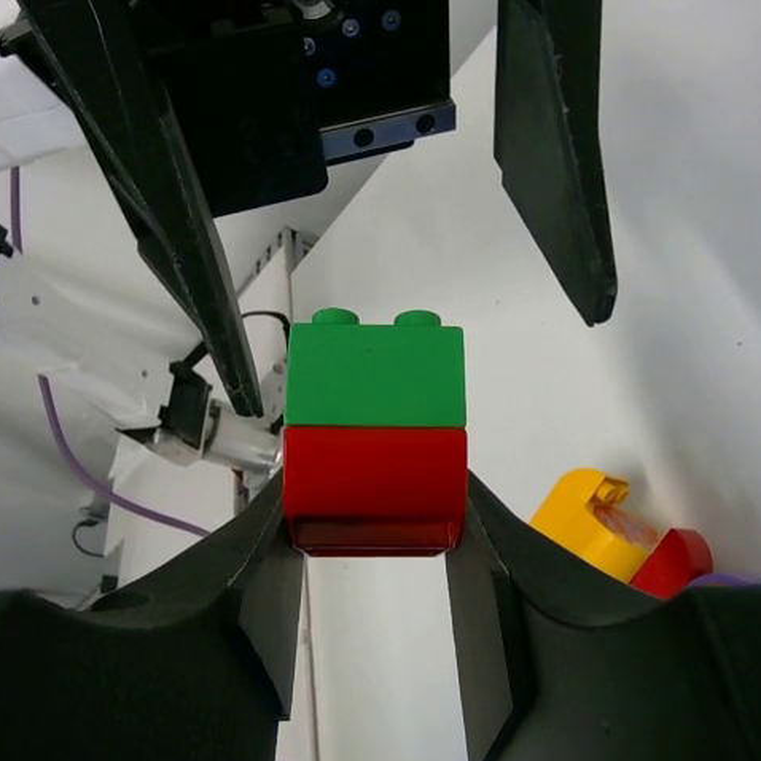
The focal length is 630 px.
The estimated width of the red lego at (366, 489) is 0.031 m.
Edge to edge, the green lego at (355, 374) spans 0.018 m.
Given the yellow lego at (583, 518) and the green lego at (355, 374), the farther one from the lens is the yellow lego.
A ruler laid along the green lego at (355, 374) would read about 0.031 m.
